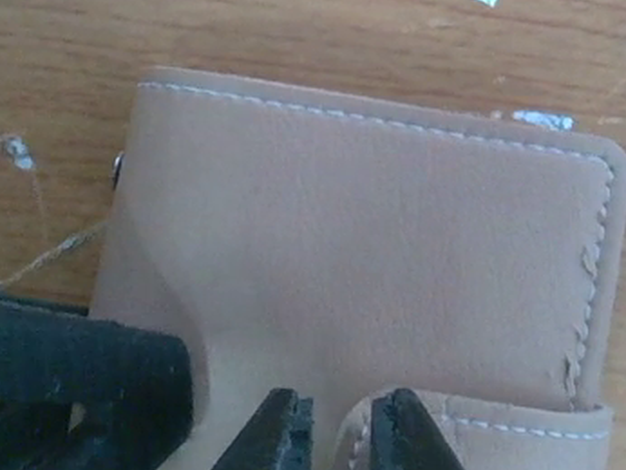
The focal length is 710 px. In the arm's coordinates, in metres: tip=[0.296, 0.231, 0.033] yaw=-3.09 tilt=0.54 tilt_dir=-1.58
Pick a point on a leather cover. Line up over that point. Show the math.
Leather cover: pixel (342, 250)
Spot straight below the gripper: (349, 408)
Offset right in the picture ≈ -0.001 m
Offset up in the picture ≈ 0.022 m
Picture right, in the arm's axes = (cos(yaw), sin(yaw)) = (cos(-3.09), sin(-3.09)) = (-0.999, -0.052)
Picture up, in the arm's axes = (-sin(yaw), cos(yaw)) = (0.052, -0.999)
Move = offset right × picture right + offset up × picture up = -0.001 × (-0.999, -0.052) + 0.022 × (0.052, -0.999) = (0.002, -0.022) m
Target = tip + move = (0.296, 0.231) + (0.002, -0.022) = (0.298, 0.209) m
Length of the move = √(0.002² + (-0.022)²) = 0.022 m
Lined up before the move (within 0.02 m)? 0.022 ≥ 0.02, so no
